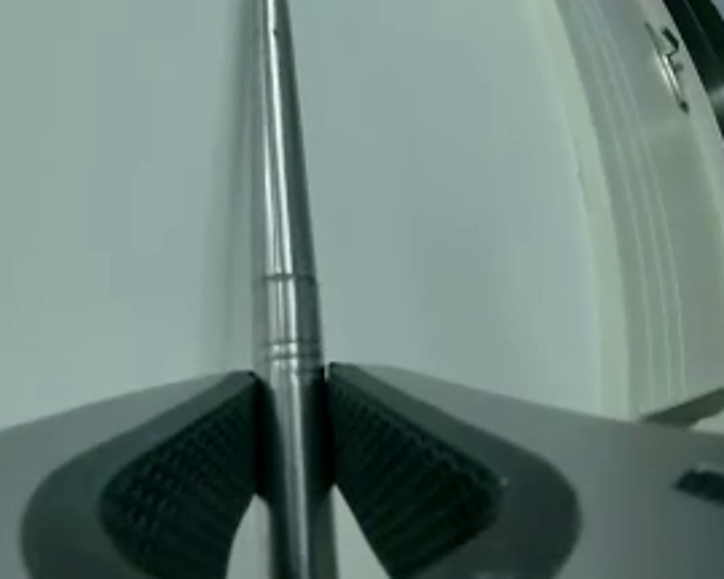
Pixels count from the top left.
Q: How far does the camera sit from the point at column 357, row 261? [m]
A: 0.278 m
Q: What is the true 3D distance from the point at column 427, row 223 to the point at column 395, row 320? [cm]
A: 8.2 cm
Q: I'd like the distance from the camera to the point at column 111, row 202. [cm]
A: 19.4 cm
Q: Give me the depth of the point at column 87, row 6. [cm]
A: 18.3 cm
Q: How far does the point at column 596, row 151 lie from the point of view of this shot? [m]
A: 0.463 m
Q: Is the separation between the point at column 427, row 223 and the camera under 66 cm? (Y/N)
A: Y
